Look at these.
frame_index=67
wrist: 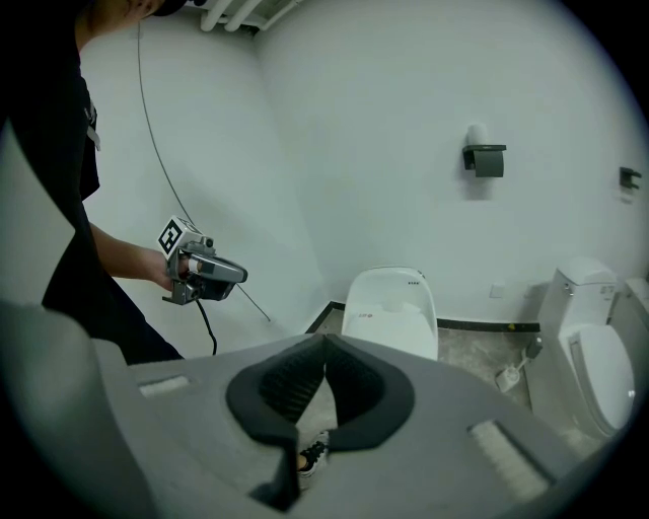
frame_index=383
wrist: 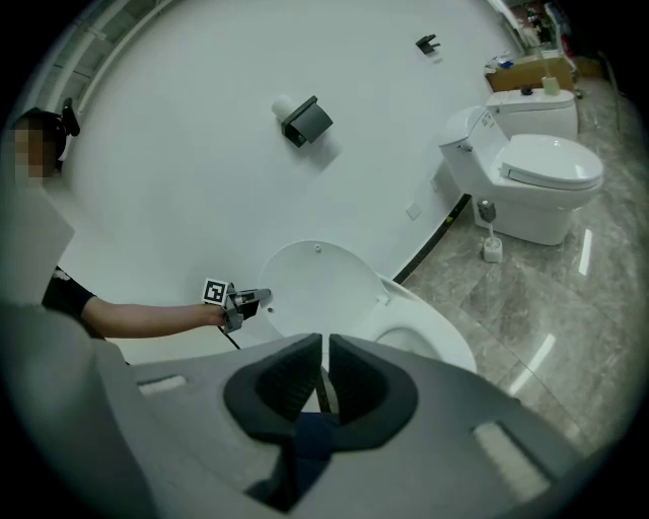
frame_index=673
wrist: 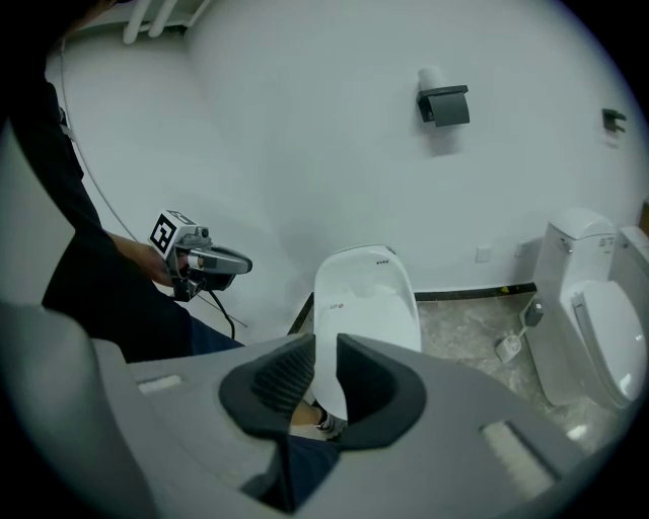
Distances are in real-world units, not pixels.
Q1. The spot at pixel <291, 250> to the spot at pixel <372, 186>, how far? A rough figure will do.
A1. 73 cm

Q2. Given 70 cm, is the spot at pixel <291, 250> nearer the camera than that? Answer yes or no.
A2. No

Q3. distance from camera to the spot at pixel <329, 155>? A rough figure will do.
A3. 64 cm

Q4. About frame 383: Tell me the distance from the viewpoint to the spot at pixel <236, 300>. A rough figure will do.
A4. 39 cm

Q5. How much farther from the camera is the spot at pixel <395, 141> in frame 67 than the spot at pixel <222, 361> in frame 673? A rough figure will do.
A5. 55 cm

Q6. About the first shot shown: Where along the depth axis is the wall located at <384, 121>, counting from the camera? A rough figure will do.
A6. 58 cm

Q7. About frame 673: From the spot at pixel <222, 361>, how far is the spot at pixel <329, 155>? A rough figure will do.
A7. 80 cm

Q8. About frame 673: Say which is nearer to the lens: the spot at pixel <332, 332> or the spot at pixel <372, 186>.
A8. The spot at pixel <332, 332>

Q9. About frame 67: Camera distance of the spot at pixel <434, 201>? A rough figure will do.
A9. 64 cm

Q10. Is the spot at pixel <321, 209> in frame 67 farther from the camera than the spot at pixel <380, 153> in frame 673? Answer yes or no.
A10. Yes

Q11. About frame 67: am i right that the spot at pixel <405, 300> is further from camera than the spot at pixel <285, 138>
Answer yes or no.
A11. No

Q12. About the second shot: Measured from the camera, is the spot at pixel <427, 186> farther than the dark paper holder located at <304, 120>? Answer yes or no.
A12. Yes

